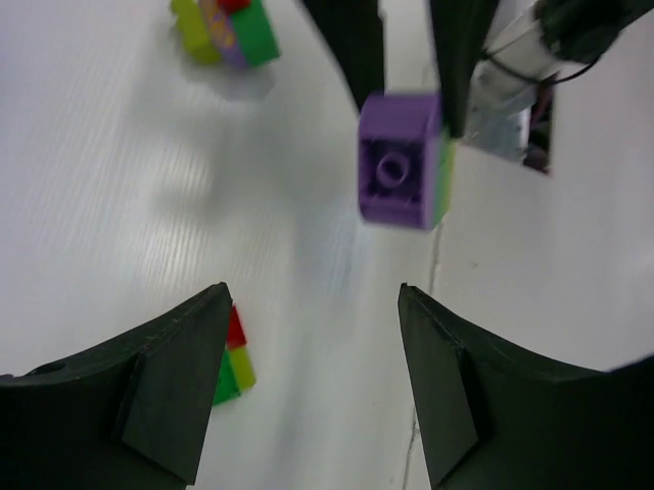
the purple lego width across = 3.4 cm
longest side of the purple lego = 5.7 cm
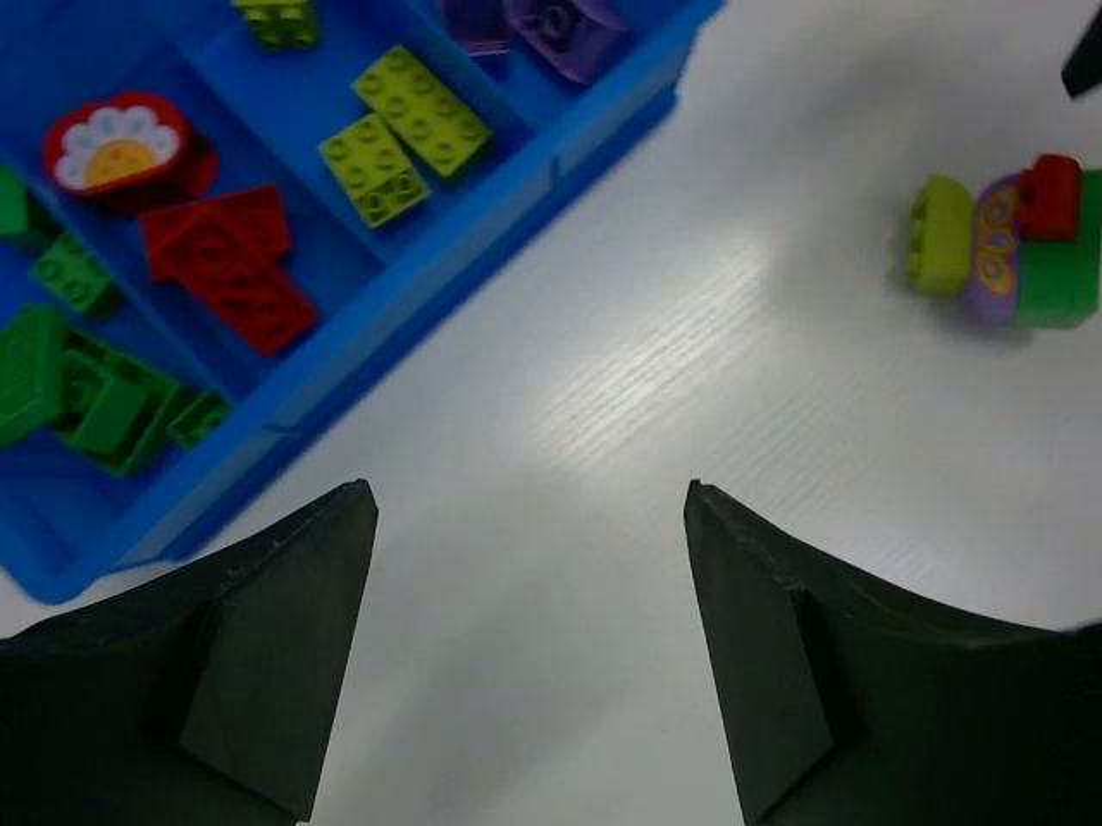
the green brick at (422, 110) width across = 3.0 cm
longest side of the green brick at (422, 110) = 6.6 cm
